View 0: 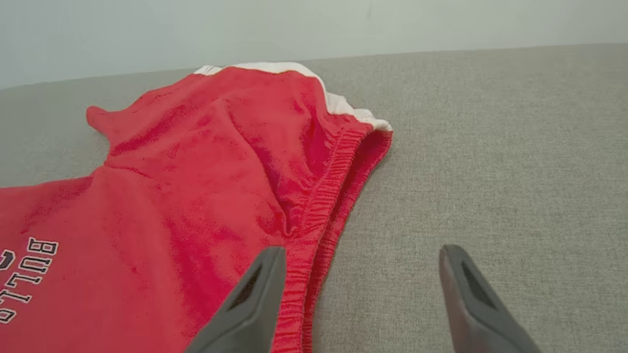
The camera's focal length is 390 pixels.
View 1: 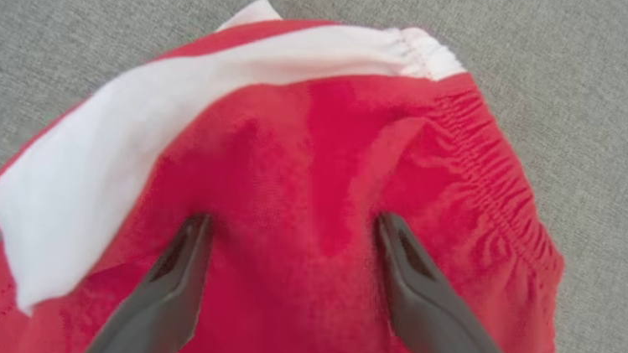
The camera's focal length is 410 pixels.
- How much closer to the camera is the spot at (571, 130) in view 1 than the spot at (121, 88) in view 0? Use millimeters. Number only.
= 306
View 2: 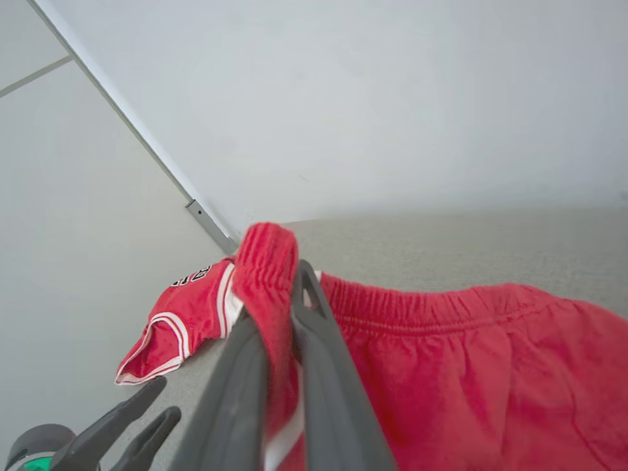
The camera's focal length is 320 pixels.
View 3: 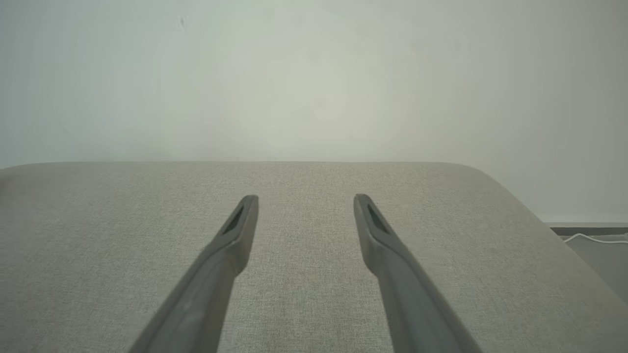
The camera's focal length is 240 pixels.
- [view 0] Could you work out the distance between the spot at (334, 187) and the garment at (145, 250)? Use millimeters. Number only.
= 120
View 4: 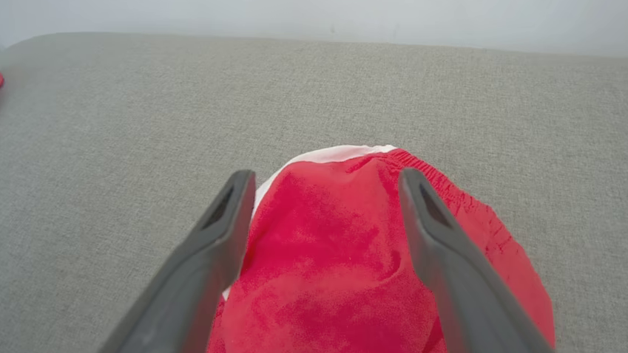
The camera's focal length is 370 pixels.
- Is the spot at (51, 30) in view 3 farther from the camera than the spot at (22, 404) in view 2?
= no
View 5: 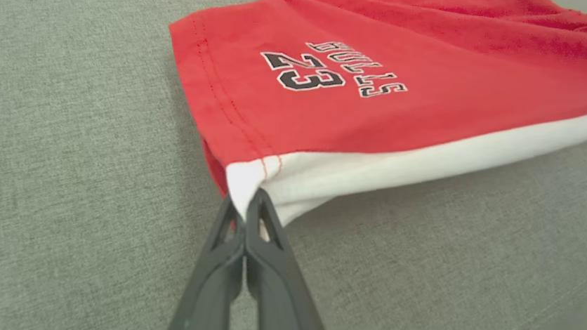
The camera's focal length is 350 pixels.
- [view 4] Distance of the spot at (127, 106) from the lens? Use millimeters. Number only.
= 364
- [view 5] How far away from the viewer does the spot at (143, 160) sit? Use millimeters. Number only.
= 145
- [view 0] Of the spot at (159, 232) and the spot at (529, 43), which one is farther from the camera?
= spot at (529, 43)
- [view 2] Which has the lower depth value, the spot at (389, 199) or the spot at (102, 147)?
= spot at (389, 199)
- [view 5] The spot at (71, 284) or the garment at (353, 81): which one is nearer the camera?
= spot at (71, 284)
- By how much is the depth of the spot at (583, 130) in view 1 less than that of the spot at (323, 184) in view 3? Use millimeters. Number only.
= 212
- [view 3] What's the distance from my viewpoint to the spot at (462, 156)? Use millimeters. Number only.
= 605
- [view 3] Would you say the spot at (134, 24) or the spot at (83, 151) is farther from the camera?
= spot at (83, 151)
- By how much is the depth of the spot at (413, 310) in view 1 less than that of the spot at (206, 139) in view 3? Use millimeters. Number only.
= 517
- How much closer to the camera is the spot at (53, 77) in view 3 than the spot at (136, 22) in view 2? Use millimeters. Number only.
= 148
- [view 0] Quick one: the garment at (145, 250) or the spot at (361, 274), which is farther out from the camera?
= garment at (145, 250)
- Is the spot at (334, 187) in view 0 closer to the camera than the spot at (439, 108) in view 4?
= yes
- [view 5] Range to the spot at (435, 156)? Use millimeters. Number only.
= 142
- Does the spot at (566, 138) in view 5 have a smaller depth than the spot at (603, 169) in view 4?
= yes
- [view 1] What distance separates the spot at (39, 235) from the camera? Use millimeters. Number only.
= 92
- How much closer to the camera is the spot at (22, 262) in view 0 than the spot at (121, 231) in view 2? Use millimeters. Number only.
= 644
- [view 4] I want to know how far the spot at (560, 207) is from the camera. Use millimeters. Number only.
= 229
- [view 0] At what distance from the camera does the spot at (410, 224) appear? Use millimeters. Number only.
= 224
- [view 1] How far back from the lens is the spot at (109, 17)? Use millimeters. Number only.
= 128
